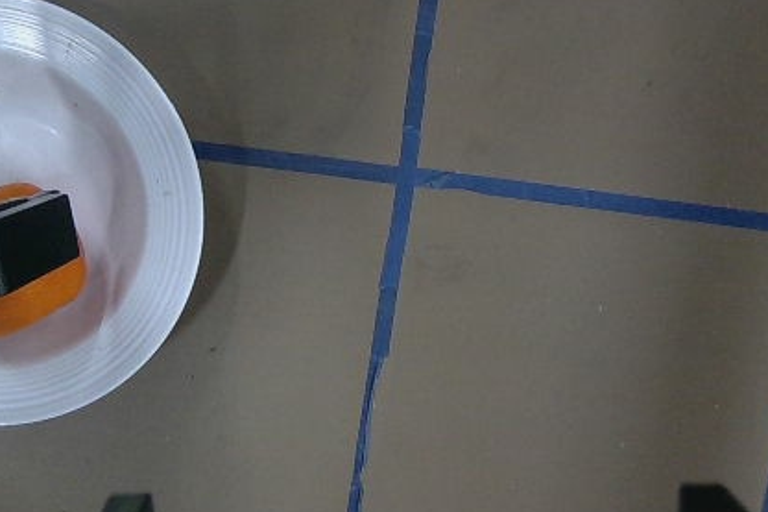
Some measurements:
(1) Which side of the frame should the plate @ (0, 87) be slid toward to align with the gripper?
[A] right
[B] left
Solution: A
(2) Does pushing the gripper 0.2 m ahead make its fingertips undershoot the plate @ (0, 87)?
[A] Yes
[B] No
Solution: A
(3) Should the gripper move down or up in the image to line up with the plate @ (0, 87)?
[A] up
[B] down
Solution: A
